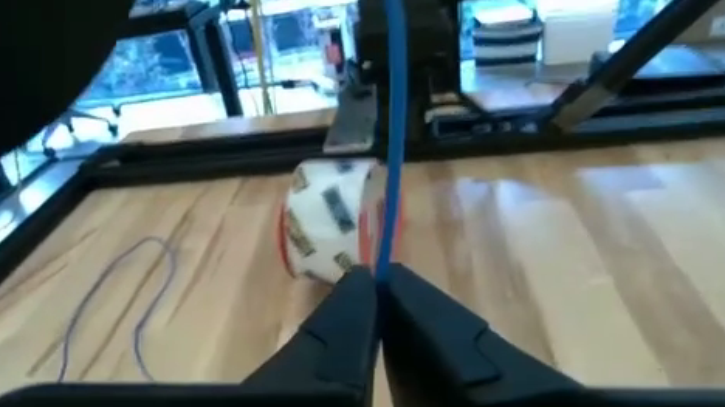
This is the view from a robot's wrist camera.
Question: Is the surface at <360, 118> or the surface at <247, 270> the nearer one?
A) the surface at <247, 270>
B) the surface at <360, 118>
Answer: A) the surface at <247, 270>

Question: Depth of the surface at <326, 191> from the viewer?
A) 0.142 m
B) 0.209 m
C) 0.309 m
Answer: C) 0.309 m

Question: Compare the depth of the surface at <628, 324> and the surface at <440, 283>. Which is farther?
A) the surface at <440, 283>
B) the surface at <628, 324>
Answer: A) the surface at <440, 283>

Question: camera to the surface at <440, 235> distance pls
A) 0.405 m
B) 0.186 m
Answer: A) 0.405 m

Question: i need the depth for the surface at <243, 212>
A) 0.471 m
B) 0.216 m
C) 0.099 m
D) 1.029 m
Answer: A) 0.471 m

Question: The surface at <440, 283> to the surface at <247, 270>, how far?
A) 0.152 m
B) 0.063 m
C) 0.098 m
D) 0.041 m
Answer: A) 0.152 m

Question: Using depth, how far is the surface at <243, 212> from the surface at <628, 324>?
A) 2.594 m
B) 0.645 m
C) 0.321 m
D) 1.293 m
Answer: C) 0.321 m

